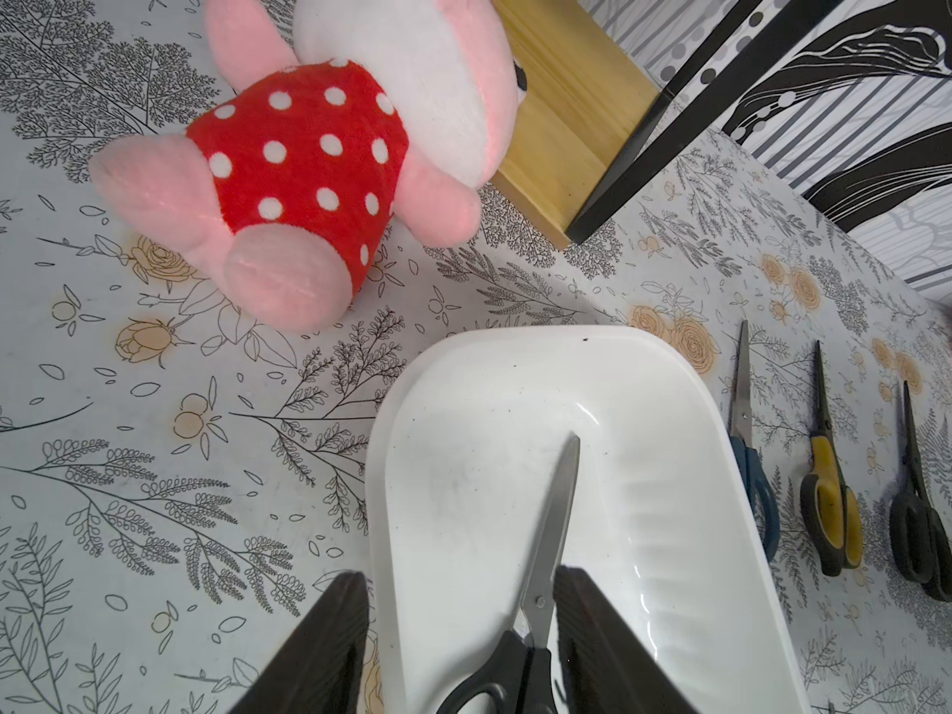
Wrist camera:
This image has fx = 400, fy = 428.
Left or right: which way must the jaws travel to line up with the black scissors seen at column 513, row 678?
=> Right
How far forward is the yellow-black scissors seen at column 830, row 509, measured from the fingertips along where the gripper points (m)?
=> 0.140 metres
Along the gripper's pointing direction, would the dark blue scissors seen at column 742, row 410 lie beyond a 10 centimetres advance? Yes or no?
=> Yes
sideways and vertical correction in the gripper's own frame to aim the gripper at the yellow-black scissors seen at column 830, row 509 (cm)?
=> Right: 25.8 centimetres and down: 12.3 centimetres
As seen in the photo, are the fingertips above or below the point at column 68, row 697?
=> Above
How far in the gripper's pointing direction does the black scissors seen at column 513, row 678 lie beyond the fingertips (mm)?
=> 35 millimetres
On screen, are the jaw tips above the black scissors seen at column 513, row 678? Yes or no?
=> Yes
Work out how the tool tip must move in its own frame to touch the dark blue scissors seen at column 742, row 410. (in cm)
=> Right: 19.8 centimetres, down: 6.6 centimetres and forward: 17.0 centimetres
